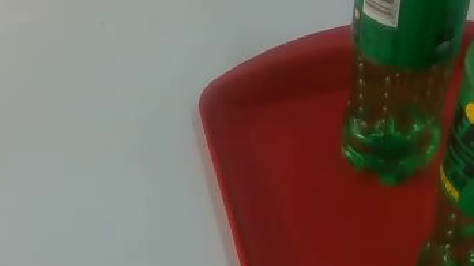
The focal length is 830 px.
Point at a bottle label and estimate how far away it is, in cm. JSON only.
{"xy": [410, 11], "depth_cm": 43.4}
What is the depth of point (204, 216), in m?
0.527
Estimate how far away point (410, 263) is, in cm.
49.6
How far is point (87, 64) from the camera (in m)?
0.630
